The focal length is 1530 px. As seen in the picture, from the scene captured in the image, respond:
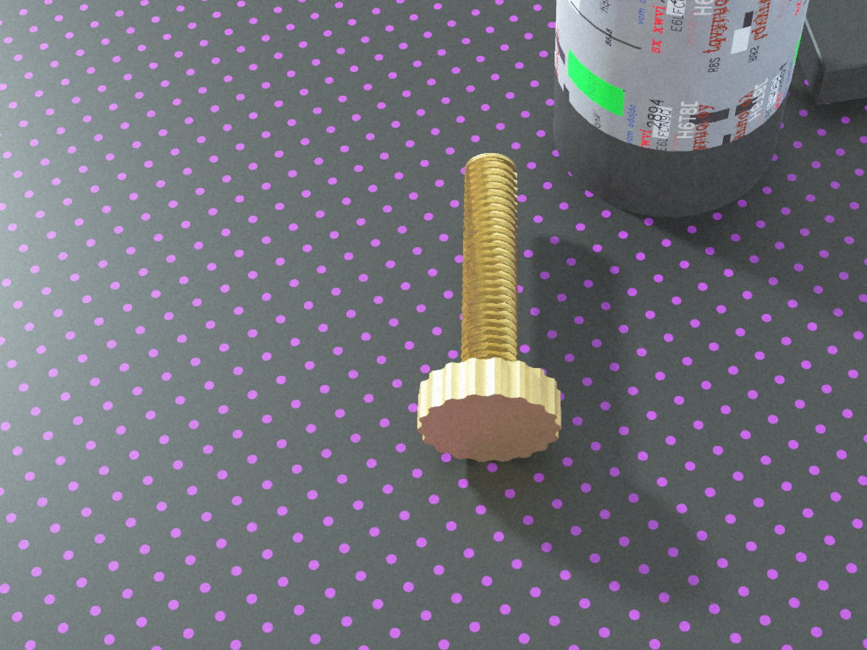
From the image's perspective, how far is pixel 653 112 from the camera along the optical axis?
534 mm

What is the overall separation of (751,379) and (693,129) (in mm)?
91

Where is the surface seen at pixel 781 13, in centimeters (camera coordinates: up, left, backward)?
(10.2, -11.4, -50.4)

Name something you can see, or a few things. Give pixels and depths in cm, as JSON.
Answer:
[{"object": "bolt", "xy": [489, 375], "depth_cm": 49.5}]

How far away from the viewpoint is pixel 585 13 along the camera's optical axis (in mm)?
517

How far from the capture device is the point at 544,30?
637 millimetres

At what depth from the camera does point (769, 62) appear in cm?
52.3

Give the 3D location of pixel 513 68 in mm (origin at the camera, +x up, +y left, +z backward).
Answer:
(105, -33, -627)

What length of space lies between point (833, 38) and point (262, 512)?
0.945 feet

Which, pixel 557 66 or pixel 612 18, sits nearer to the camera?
pixel 612 18

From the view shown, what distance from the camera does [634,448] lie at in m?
0.53

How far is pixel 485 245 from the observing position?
54.2 centimetres

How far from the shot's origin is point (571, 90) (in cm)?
55.7

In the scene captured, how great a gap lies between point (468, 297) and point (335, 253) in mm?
71

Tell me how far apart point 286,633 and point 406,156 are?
0.20 metres

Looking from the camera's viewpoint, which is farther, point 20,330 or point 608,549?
point 20,330

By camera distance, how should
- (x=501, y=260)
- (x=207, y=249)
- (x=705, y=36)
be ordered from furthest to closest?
(x=207, y=249) → (x=501, y=260) → (x=705, y=36)

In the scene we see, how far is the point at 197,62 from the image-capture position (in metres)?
0.64
